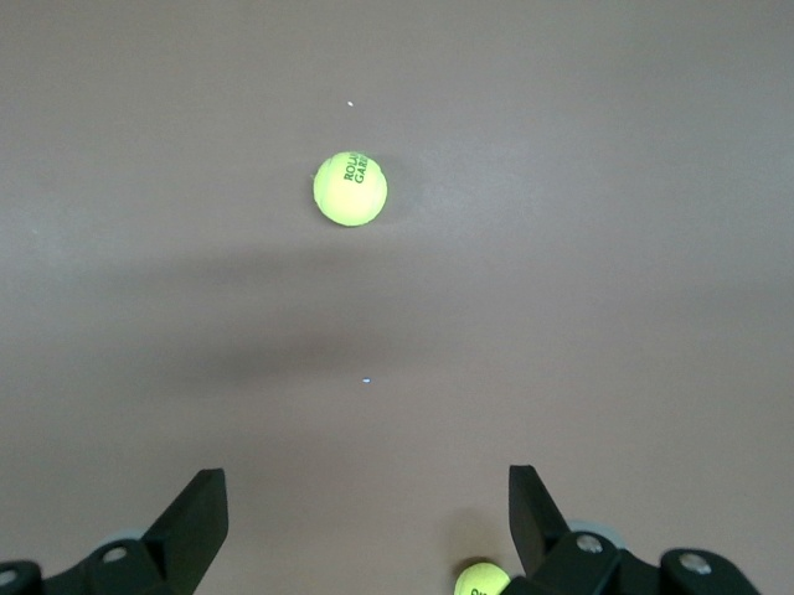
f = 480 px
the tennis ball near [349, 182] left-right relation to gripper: Left
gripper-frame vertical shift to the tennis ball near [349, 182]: Up: 13.1 cm
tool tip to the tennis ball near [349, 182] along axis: 27.6 cm
